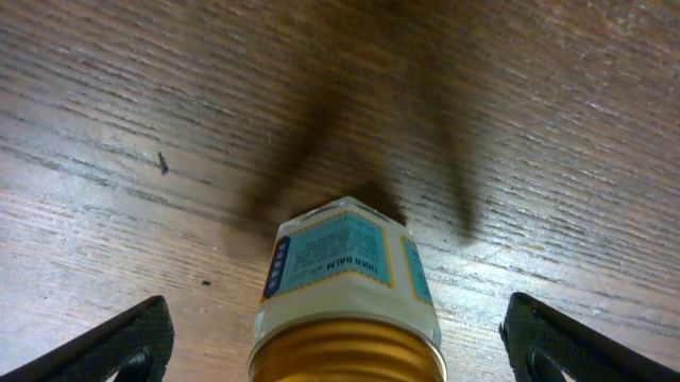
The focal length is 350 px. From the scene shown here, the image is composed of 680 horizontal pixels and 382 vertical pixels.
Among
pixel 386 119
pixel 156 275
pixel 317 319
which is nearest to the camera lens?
pixel 317 319

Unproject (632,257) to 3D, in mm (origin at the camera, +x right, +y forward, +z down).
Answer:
(93, 108, 21)

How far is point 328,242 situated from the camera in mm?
81

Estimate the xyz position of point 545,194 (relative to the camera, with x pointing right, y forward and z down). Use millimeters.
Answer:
(58, 97, 1)

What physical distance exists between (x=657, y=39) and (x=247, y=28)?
0.09 metres

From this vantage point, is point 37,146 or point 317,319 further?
point 37,146

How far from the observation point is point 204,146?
91mm

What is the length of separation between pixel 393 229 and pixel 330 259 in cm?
2.5

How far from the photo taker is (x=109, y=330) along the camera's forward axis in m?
0.07

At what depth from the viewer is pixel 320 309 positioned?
0.208 ft

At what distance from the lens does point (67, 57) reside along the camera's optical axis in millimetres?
80

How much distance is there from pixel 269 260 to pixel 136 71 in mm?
64

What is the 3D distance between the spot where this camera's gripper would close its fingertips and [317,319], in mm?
35

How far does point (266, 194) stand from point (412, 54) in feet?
0.17

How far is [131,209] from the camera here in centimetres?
10.1

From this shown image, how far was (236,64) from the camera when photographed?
8.0cm

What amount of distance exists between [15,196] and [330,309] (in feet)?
0.33

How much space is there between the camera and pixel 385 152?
0.298 feet

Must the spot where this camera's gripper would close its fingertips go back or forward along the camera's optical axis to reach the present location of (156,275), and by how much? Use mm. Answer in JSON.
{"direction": "forward", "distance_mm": 19}

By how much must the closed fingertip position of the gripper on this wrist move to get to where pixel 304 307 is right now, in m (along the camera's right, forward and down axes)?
(-0.006, -0.030, -0.012)

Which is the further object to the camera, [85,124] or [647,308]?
[647,308]

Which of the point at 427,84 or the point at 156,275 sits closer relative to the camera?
the point at 427,84

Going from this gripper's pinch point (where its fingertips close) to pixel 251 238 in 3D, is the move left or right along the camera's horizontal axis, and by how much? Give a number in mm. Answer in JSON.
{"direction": "left", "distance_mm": 26}

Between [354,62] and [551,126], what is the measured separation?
5.3 centimetres

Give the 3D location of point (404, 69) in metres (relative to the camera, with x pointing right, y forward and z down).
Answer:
(0.015, 0.080, -0.029)

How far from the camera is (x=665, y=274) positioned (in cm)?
11.2

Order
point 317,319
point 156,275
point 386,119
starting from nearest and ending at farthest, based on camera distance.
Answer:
point 317,319
point 386,119
point 156,275
